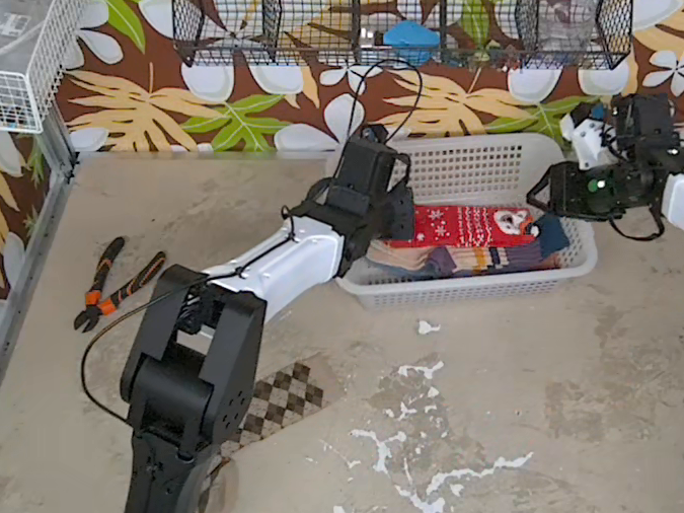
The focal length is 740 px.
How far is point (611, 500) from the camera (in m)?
0.885
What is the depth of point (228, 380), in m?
0.586
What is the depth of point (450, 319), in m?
1.034
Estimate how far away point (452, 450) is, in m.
0.917
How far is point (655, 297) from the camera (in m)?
1.064
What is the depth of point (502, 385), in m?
0.971
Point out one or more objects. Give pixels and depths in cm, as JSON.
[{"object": "orange black cutting pliers", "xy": [155, 262], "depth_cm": 107.4}]
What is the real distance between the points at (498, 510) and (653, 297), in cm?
39.3
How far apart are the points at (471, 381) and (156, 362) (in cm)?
48.9
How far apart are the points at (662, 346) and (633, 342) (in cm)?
3.8
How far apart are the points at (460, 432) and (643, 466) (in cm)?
22.7
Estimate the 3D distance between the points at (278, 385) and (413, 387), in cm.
17.7
